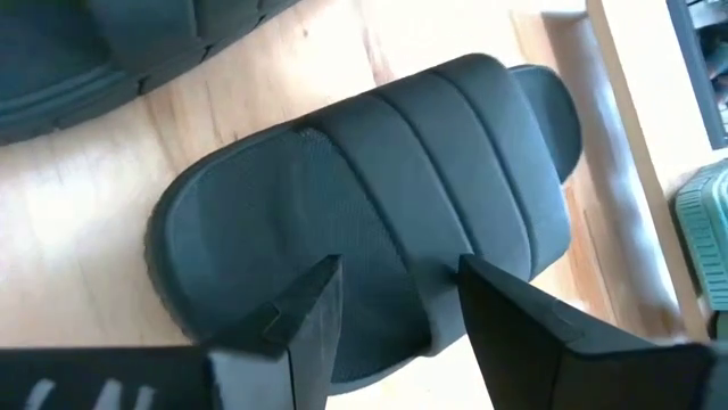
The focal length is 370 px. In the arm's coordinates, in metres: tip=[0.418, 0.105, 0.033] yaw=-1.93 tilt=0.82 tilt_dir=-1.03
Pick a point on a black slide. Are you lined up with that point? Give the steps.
Black slide: at (405, 180)
Going straight down, the gripper lands at: (396, 269)
Error right in the picture ~ 0.000 m
Error up in the picture ~ 0.028 m
Picture right, in the arm's axes = (cos(yaw), sin(yaw)) = (cos(-1.93), sin(-1.93)) = (-0.352, -0.936)
Picture up, in the arm's axes = (-sin(yaw), cos(yaw)) = (0.936, -0.352)
Move = error right * picture right + error up * picture up = 0.000 * (-0.352, -0.936) + 0.028 * (0.936, -0.352) = (0.026, -0.010) m
Goal = tip + move = (0.418, 0.105) + (0.026, -0.010) = (0.444, 0.095) m
Length of the move = sqrt(0.026**2 + (-0.010)**2) = 0.028 m
Lined up (within 0.02 m)? 0.028 >= 0.02, so no
